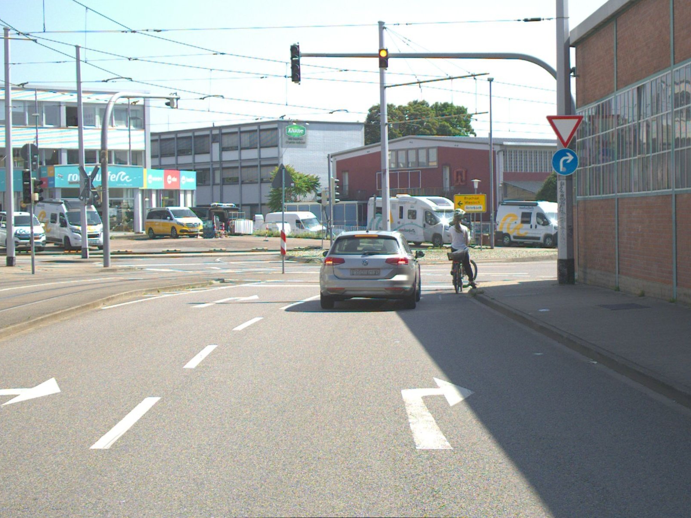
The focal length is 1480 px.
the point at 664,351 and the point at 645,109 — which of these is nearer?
the point at 664,351

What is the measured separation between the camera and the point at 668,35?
25349mm

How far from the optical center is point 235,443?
10.5 meters

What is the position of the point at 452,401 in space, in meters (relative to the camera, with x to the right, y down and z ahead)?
(0.95, 1.25, 13.09)

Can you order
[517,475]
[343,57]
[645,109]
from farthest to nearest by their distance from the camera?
[343,57] > [645,109] > [517,475]

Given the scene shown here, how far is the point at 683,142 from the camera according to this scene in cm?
2447

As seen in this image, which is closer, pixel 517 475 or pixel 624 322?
pixel 517 475

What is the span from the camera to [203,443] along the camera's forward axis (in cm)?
1047

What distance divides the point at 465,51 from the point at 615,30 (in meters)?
12.2

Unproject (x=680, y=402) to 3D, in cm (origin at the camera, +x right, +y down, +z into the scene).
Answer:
(296, 126, 1312)

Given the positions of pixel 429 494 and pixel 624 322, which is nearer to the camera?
pixel 429 494

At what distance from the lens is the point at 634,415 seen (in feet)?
39.5

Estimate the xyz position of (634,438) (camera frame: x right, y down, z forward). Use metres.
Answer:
(2.11, 1.30, 10.79)

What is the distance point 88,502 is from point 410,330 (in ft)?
45.0

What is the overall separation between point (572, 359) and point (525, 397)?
3917 millimetres

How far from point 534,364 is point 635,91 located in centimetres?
1284

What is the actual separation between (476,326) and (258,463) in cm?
1336

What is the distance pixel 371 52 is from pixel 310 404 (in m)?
31.5

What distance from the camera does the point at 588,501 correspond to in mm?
8373

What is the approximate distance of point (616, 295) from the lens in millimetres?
27944

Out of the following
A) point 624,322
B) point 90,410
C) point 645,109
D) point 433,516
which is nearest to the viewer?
point 433,516

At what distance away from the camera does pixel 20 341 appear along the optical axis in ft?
65.1

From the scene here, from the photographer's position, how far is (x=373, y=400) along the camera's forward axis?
13139 mm
